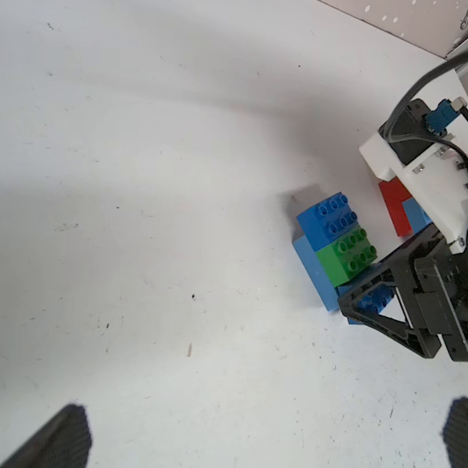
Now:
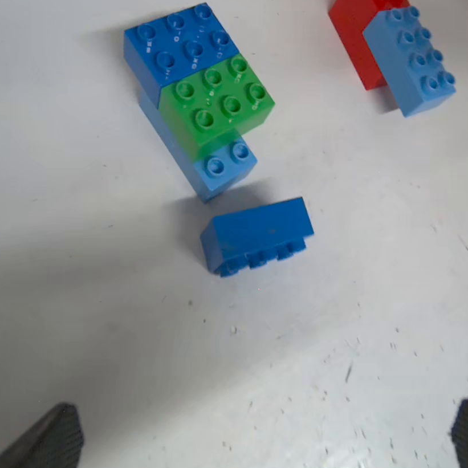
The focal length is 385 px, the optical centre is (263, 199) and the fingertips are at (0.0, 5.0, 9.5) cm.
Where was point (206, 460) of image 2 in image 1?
[321, 444]
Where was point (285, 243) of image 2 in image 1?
[379, 300]
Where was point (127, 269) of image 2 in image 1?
[283, 313]
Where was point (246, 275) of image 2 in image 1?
[342, 332]
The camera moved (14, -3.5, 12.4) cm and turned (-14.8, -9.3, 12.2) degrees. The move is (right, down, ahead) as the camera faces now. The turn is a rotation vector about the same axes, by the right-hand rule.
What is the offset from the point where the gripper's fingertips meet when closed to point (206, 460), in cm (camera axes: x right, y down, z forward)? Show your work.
In image 1: (321, 444)
Lens distortion: small
Corrected for the turn = (321, 444) rotated by (14.8, 9.3, -12.2) degrees = (414, 308)
Parallax in x = 414 - 206 = 208 px
Pixels from centre = 414 - 263 = 151 px
Depth = (focal length · move right - pixels from centre · move ahead) / parallax = (385 · 14 - 151 · 12.4) / 208 = (5390 - 1872.4) / 208 = 3517.6 / 208 = 16.9 cm
Right of the camera ≈ -2.5 cm
Down from the camera ≈ 10.7 cm
Offset = (right, down, depth) - fingertips = (-2.5, 10.7, 16.9) - (0.0, 5.0, 9.5) = (-2.5, 5.7, 7.4) cm
Between the fingers? no
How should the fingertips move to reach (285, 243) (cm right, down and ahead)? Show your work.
In image 1: (379, 300)
Lens distortion: small
Corrected for the turn = (379, 300) rotated by (14.8, 9.3, -12.2) degrees = (456, 168)
Parallax in x = 456 - 285 = 171 px
Pixels from centre = 456 - 263 = 193 px
Depth = (focal length · move right - pixels from centre · move ahead) / parallax = (385 · 14 - 193 · 12.4) / 171 = (5390 - 2393.2) / 171 = 2996.8 / 171 = 17.5 cm
Right of the camera = (x - centre x) · depth / focal length = (285 - 263) · 17.5 / 385 = 1.0 cm
Down from the camera = (y - centre y) · depth / focal length = (243 - 199) · 17.5 / 385 = 2.0 cm
Offset = (right, down, depth) - fingertips = (1.0, 2.0, 17.5) - (0.0, 5.0, 9.5) = (1.0, -3.0, 8.0) cm
Between the fingers? no
